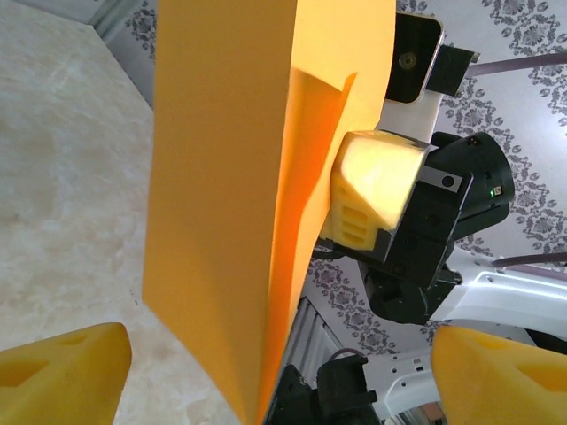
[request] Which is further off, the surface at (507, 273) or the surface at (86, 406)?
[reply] surface at (507, 273)
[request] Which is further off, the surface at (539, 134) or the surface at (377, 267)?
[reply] surface at (539, 134)
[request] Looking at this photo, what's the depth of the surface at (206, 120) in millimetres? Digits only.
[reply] 96
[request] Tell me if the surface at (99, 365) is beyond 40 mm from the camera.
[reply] yes
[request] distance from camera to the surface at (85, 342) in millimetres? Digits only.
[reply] 79
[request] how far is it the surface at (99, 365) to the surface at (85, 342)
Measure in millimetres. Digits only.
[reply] 6
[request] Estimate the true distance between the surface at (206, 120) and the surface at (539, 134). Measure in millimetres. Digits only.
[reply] 645
